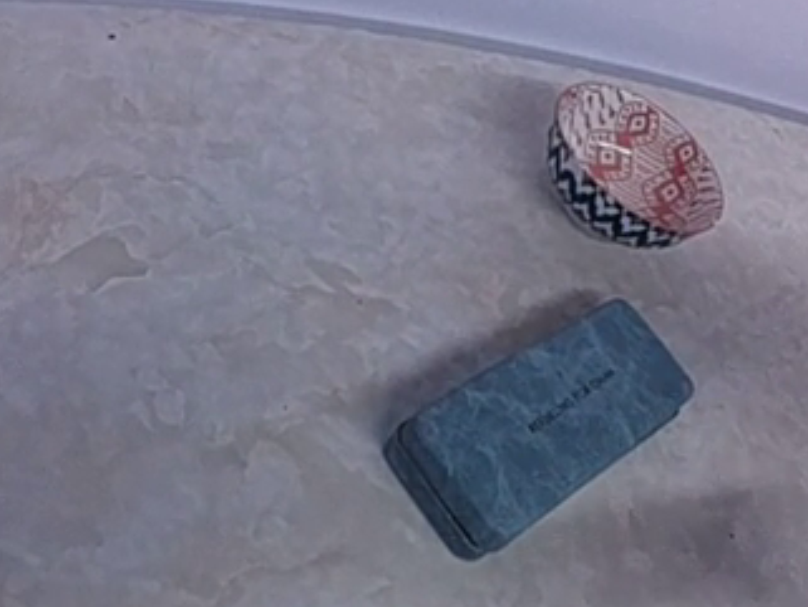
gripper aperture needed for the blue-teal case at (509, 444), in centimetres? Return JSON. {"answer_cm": 6.4}
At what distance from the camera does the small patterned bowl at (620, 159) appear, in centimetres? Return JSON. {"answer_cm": 54.5}
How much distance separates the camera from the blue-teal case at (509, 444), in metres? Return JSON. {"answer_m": 0.377}
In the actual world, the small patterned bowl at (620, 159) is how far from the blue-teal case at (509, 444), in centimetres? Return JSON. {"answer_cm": 25.9}
